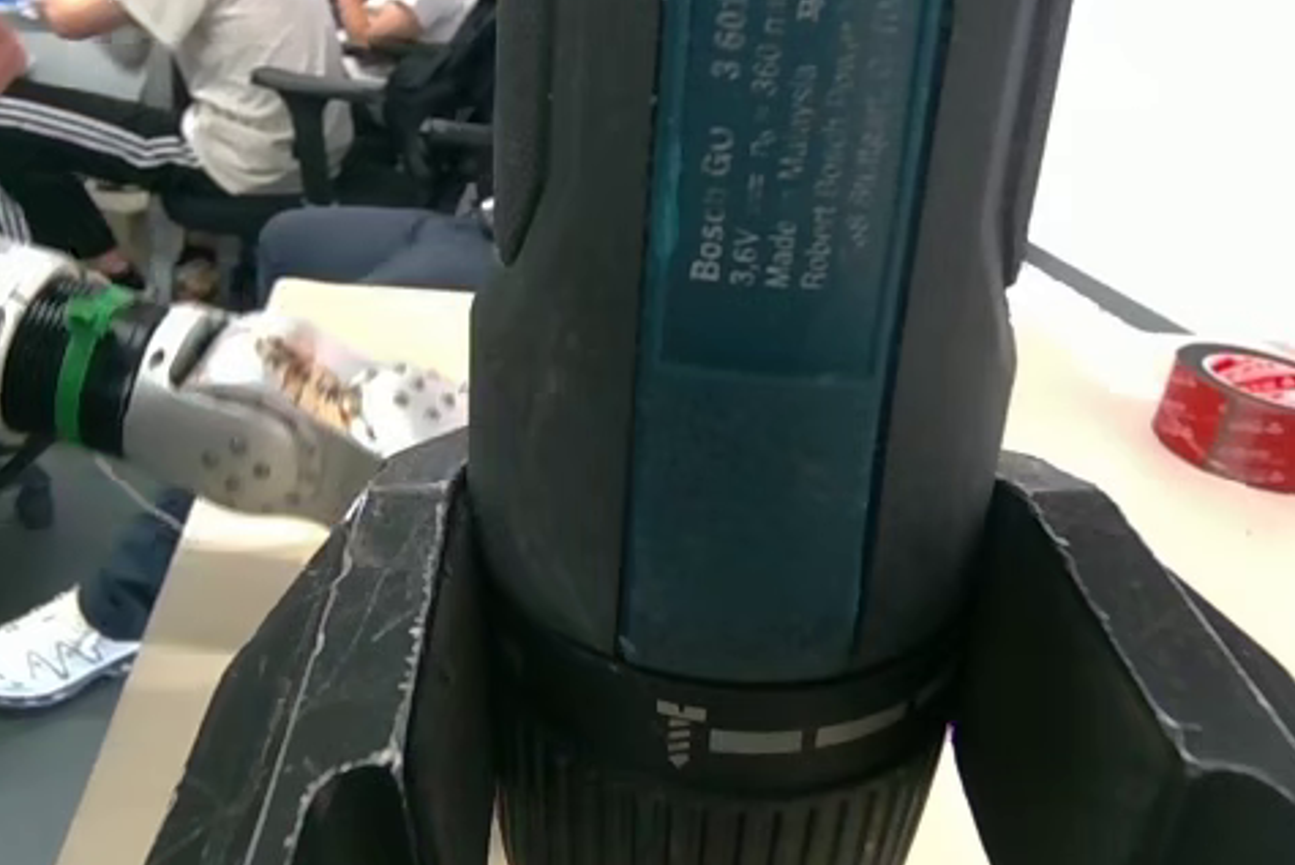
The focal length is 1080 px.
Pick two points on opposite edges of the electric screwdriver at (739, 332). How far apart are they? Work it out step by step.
Actual size ≈ 3.4 cm
Edge pixels: (476, 318), (1012, 348)
Apparent size = √((1012 − 476)² + (348 − 318)²) = 537 px
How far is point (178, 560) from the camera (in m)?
0.398
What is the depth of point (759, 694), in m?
0.070
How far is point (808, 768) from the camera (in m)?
0.073
